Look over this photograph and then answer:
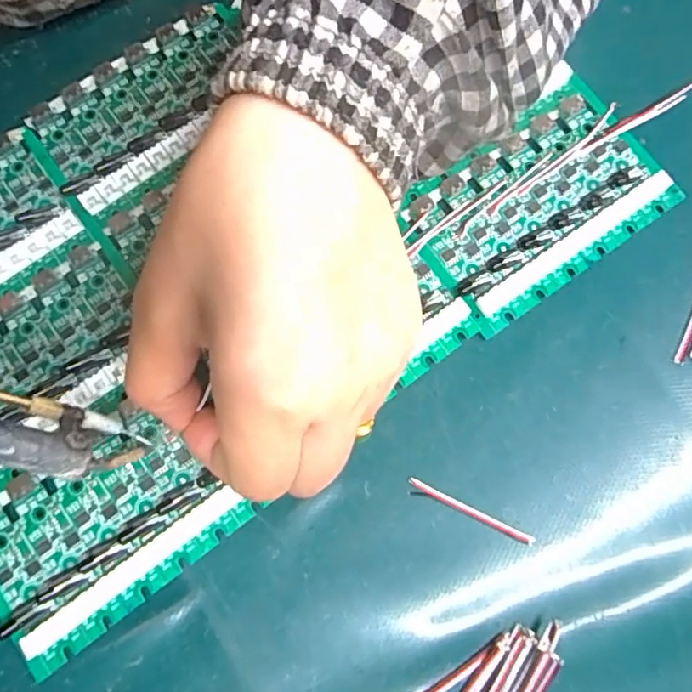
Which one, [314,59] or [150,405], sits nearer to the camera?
[314,59]

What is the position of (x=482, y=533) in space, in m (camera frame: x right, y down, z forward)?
(0.050, 0.069, 0.205)

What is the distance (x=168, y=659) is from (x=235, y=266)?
0.477 feet

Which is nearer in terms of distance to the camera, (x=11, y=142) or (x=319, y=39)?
(x=319, y=39)

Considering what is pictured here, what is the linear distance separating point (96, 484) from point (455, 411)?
138 mm

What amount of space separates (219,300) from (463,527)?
4.95 inches

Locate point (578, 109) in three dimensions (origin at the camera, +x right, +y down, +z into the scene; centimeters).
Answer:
(10.0, -10.2, 23.8)

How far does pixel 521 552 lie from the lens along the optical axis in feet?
0.670

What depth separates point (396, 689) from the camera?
193 millimetres

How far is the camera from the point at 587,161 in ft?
0.766

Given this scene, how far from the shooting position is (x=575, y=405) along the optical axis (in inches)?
8.49

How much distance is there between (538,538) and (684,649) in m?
0.061

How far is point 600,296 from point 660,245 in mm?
35

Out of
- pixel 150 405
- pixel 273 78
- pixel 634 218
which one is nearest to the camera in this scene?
pixel 273 78

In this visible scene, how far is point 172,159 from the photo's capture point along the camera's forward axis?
0.234 meters

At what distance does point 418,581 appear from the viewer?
20.2 cm

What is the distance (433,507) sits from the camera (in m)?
0.207

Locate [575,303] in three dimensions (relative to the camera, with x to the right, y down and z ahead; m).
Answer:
(0.093, -0.017, 0.225)

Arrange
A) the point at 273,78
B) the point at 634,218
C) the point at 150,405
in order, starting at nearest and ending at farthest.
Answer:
the point at 273,78, the point at 150,405, the point at 634,218

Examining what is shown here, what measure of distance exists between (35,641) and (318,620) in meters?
0.097

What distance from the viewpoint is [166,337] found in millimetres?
165

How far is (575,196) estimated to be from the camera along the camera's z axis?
0.230 meters
